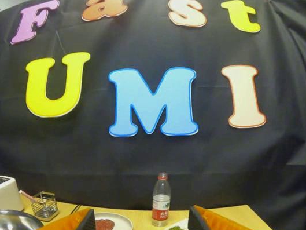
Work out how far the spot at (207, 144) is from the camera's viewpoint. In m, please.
It's 0.675 m away.
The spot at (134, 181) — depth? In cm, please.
That's 66.9 cm.
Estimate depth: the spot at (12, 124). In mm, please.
The camera is 689 mm from the spot at (12, 124).
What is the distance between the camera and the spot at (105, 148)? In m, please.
About 0.683 m from the camera.
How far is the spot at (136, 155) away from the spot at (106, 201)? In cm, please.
roughly 25.4 cm
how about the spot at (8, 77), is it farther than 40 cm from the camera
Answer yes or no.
yes
